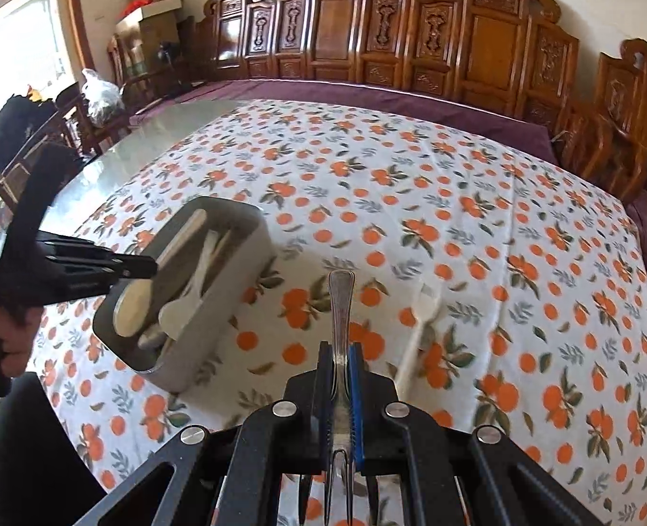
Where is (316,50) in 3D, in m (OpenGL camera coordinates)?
(-0.048, 1.042, -1.172)

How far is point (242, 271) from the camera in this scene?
0.942 feet

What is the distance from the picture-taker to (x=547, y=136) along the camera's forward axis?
30.63 inches

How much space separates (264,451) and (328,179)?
1.349 feet

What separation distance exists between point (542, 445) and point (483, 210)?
12.34 inches

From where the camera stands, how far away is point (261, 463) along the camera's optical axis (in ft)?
0.19

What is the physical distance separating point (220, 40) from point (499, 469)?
208.9 centimetres

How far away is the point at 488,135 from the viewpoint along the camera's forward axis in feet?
2.54

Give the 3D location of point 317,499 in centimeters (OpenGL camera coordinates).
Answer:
(-0.7, -18.0, -17.2)

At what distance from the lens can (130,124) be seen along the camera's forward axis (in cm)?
132.0

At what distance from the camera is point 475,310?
0.887 ft

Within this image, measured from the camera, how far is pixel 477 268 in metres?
0.31

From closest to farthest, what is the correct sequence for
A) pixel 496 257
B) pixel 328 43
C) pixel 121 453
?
1. pixel 121 453
2. pixel 496 257
3. pixel 328 43

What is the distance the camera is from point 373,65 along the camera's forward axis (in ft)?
3.58

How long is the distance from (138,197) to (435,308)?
0.53m

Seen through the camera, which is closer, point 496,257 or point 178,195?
point 496,257

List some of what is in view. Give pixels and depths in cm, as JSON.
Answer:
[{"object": "orange-print tablecloth", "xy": [485, 243], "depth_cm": 33.0}, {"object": "silver metal fork", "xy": [340, 301], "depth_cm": 14.2}]

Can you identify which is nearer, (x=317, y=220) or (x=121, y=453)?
(x=121, y=453)
